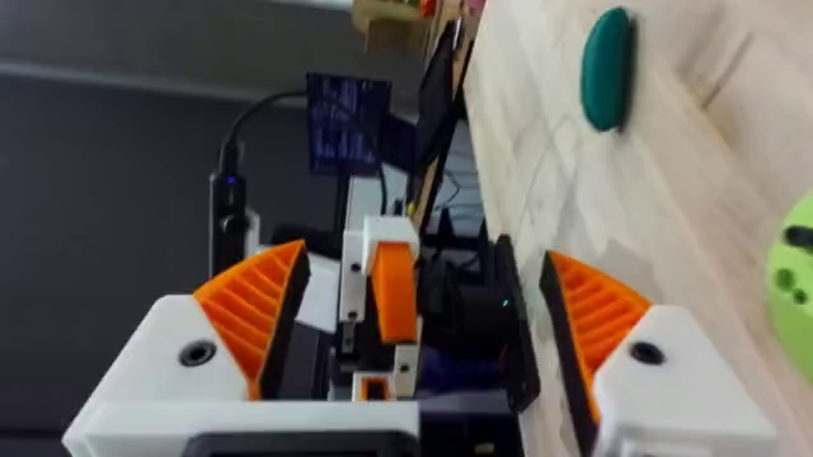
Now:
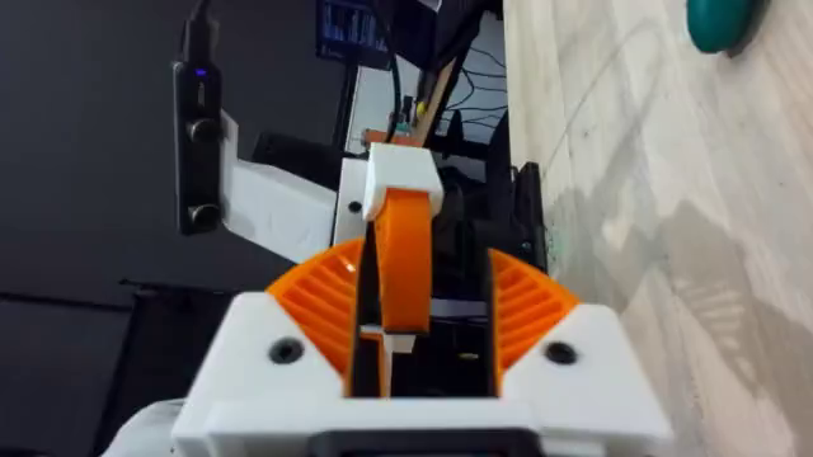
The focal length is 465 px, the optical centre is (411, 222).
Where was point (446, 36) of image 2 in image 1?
[425, 142]
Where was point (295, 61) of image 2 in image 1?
[291, 179]
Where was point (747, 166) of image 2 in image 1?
[641, 206]
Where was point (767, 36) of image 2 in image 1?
[636, 117]
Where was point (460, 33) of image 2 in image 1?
[437, 137]
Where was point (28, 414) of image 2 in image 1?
out of view
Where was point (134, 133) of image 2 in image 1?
[140, 258]
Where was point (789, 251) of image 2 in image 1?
[674, 259]
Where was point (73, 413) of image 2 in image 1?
out of view
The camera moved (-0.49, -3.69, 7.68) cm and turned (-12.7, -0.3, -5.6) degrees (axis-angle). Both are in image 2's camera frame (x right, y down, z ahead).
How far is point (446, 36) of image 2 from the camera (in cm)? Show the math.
In image 1: (425, 142)
Lens distortion: small
With the camera's turn undone = (425, 142) rotated by (12.7, 0.3, 5.6) degrees = (442, 32)
Shift in x = 442 − 446 = -4 px, too small to triangulate
Estimated depth ≈ 114.0 cm
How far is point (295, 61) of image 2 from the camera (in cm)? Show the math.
In image 1: (291, 179)
Lens distortion: small
With the camera's turn undone = (291, 179) rotated by (12.7, 0.3, 5.6) degrees = (298, 59)
Shift in x = 298 − 295 = 3 px, too small to triangulate
Estimated depth ≈ 223.6 cm
